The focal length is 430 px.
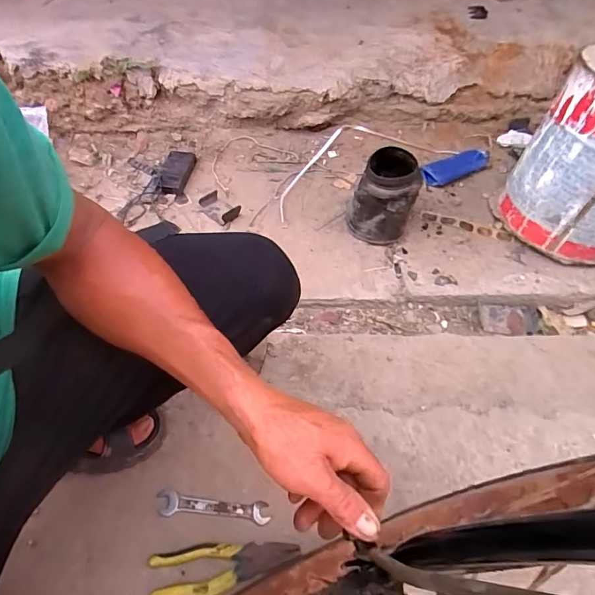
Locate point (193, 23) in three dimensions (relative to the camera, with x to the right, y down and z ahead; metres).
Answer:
(-0.336, -0.886, 1.269)

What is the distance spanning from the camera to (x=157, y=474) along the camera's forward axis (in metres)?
0.65

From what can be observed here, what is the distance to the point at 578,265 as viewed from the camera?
3.203ft

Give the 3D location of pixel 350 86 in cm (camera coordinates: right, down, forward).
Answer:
(15.0, -60.4, 118.7)

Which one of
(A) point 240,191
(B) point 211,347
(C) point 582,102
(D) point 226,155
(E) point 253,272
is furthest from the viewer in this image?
(D) point 226,155

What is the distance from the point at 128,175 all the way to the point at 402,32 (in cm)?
93.4

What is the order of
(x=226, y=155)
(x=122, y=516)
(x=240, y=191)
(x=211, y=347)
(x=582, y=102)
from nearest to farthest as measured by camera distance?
(x=211, y=347), (x=122, y=516), (x=582, y=102), (x=240, y=191), (x=226, y=155)

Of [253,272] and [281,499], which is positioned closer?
[253,272]

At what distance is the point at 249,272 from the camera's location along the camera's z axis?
18.14 inches

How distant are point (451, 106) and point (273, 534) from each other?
3.966 feet

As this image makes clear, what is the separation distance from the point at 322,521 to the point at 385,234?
27.26 inches

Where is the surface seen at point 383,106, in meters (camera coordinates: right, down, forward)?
(0.251, -0.570, 1.251)

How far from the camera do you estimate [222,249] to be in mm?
471

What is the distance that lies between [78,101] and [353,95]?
0.80 metres

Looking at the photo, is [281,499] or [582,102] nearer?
[281,499]

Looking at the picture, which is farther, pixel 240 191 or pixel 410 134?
pixel 410 134

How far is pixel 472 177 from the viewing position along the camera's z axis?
1.16 meters

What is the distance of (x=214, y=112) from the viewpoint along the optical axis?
1190 mm

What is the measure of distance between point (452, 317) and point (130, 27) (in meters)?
1.22

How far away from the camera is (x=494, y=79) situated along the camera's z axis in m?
1.27

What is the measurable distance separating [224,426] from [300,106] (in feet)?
2.95

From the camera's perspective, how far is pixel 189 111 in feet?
3.92

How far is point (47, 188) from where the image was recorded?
10.32 inches
